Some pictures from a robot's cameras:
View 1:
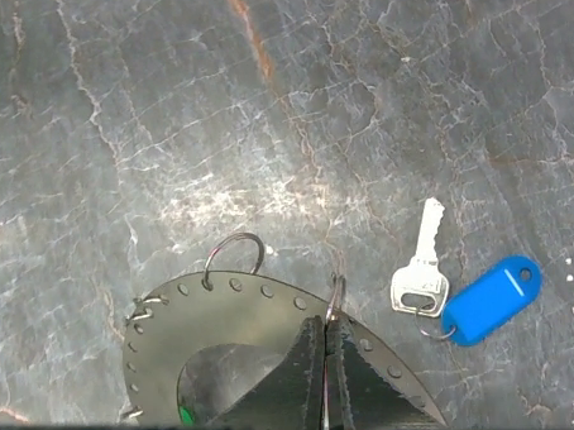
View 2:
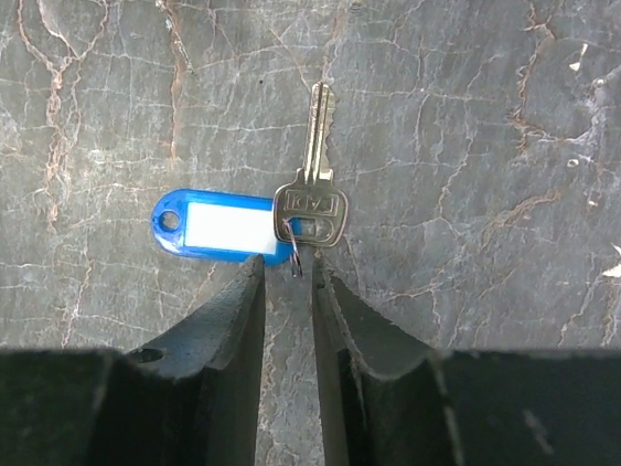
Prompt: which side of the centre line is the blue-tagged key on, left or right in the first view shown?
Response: right

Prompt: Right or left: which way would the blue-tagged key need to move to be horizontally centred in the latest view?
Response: right

